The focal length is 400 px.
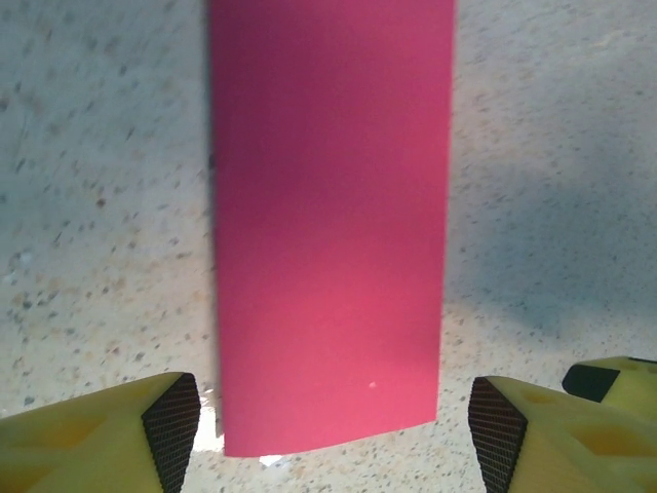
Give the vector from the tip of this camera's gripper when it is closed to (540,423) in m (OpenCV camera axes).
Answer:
(0.034, -0.005, -0.028)

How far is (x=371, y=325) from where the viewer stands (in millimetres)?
199

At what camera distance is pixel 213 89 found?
0.494 ft

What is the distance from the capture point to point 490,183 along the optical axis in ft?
0.761

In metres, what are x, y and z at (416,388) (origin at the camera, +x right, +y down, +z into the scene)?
(0.048, 0.078, 0.219)

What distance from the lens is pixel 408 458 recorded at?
0.727ft

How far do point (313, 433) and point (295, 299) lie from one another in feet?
0.221

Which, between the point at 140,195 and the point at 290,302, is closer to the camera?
the point at 140,195

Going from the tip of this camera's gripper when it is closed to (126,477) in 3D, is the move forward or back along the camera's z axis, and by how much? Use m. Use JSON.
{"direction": "back", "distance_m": 0.029}

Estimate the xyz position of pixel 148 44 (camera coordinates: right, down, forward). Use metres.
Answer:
(-0.063, -0.070, 0.138)

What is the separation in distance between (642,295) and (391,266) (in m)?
0.280

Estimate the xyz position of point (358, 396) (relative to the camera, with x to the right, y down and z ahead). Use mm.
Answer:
(15, 76, 200)

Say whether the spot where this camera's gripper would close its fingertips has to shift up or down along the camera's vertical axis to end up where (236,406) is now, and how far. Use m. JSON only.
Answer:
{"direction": "down", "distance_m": 0.033}

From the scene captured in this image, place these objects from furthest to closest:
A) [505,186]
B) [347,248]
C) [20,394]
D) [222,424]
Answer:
1. [505,186]
2. [347,248]
3. [222,424]
4. [20,394]

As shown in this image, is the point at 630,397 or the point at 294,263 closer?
the point at 294,263

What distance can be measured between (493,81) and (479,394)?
7.73 inches

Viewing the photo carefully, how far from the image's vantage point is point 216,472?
0.547 feet

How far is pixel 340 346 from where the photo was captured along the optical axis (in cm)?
19.1

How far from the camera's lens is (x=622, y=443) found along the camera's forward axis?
0.214 feet

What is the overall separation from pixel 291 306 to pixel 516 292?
6.23 inches

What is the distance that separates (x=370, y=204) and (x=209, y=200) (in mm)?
76

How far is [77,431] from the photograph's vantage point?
0.070 meters

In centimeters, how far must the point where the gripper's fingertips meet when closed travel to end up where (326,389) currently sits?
10.3

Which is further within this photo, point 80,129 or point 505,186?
point 505,186

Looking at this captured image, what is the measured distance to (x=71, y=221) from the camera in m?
0.132

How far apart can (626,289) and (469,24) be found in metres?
0.259

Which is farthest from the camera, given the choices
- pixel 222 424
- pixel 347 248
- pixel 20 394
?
pixel 347 248
